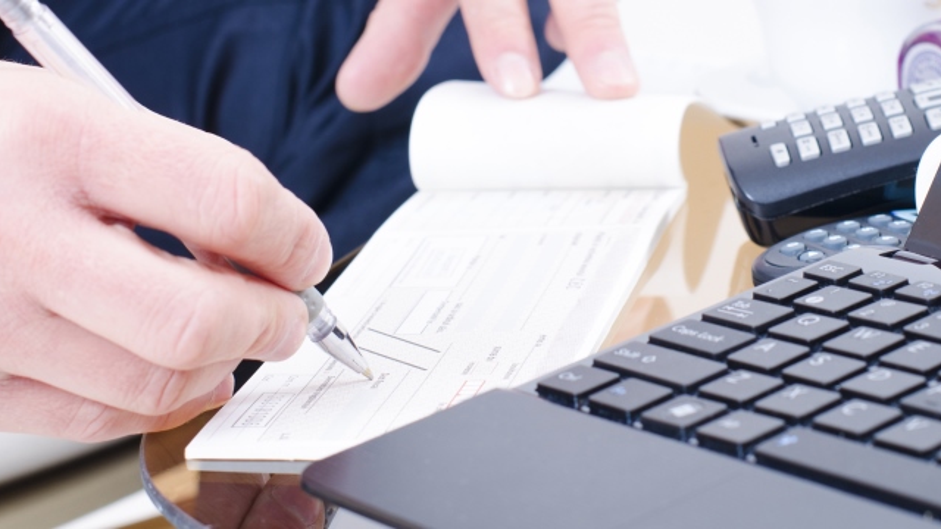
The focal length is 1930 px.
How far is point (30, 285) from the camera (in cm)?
47.4
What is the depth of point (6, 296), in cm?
48.0
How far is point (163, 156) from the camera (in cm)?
47.1
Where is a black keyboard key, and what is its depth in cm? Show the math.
Location: (660, 365)
Opposite edges: (597, 356), (722, 373)
Size in the image = sqrt((722 - 597)^2 + (373 - 356)^2) = 126 px
Physical size ≈ 3.0 cm
Distance from the camera = focal length * physical size / size in the image = 1930 * 3.0 / 126 = 46.0 cm
